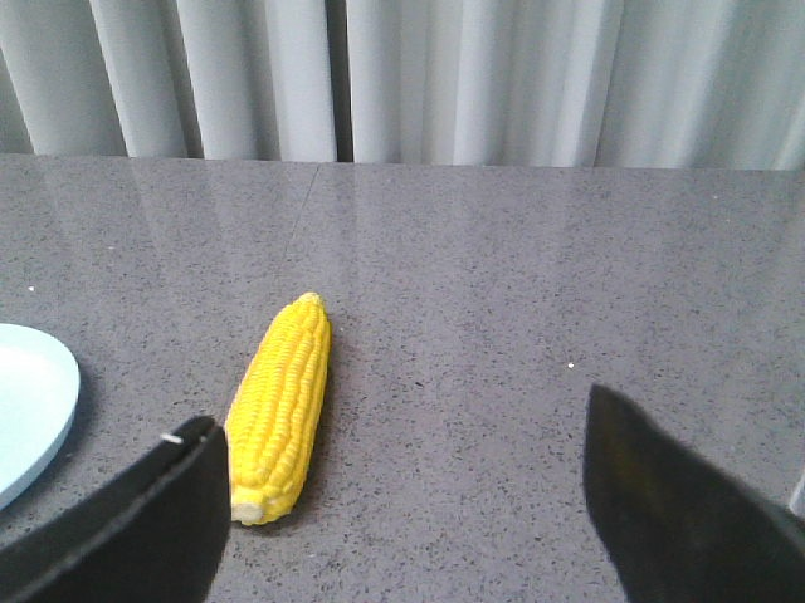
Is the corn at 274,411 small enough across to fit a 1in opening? no
